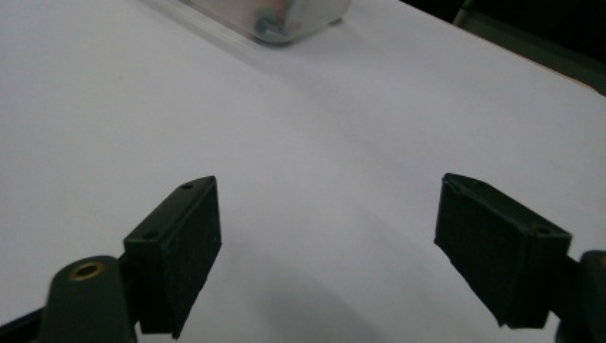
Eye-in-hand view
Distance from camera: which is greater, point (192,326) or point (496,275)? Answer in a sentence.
Between point (496,275) and point (192,326), the one that lies farther from the camera is point (192,326).

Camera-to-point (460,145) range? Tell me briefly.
The picture puts point (460,145) at a depth of 21.7 cm.

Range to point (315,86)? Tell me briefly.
Point (315,86) appears at a camera distance of 23.3 cm.

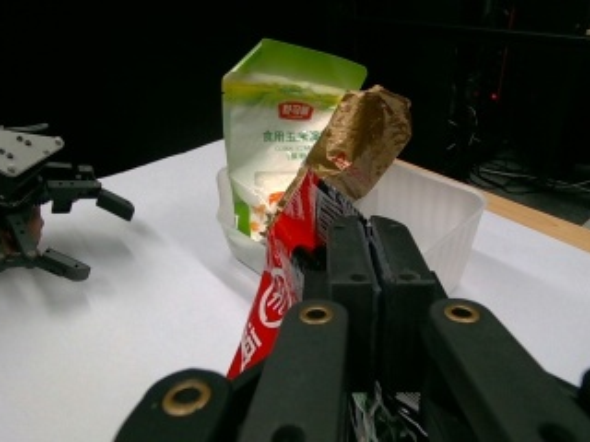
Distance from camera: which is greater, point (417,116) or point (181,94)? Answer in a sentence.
Between point (181,94) and point (417,116), the one that lies farther from the camera is point (417,116).

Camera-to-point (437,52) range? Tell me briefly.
The picture puts point (437,52) at a depth of 152.0 cm.

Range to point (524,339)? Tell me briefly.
Point (524,339) appears at a camera distance of 30.5 cm.

